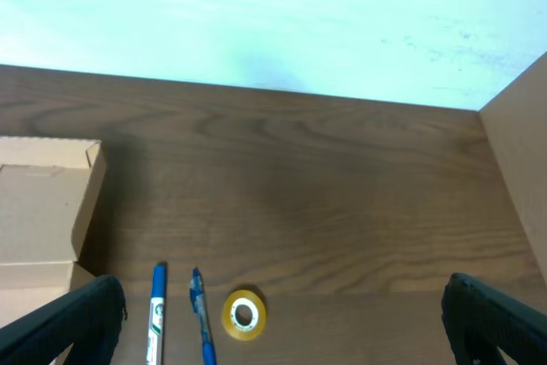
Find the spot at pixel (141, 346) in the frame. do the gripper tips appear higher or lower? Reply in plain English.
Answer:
The gripper tips are higher in the frame.
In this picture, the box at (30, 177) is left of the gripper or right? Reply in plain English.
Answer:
Compared with the jaws, the box at (30, 177) is off to the left.
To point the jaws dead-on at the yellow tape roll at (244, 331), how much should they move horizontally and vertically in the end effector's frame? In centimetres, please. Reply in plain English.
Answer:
To center the yellow tape roll at (244, 331) on the tool axis, the gripper moves 4.5 centimetres to the left and 25.5 centimetres down.
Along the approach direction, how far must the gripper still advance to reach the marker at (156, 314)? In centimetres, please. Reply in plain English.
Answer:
The approach depth from the fingertips to the marker at (156, 314) is about 21.1 centimetres.
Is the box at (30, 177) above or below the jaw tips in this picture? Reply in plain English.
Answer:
The box at (30, 177) appears above the jaw tips in the picture.
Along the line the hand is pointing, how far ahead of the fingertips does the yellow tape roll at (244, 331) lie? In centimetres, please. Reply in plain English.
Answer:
The yellow tape roll at (244, 331) lies ahead of the gripper tips, along the gripper axis, by 21.0 centimetres.
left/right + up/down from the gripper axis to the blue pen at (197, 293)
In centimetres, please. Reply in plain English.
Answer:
The sideways and vertical offset from the gripper's axis to the blue pen at (197, 293) is 10.7 centimetres to the left and 22.8 centimetres down.
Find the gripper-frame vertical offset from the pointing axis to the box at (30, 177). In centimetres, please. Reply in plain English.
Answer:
The up/down move of the end effector in its own frame that lines it up with the box at (30, 177) is 8.1 centimetres down.
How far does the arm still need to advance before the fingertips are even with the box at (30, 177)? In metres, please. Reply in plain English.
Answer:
The along-axis distance from the fingertips to the box at (30, 177) works out to 0.268 metres.
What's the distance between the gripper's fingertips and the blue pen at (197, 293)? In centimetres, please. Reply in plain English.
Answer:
Measured from the fingertips, the blue pen at (197, 293) is 35.0 centimetres away.
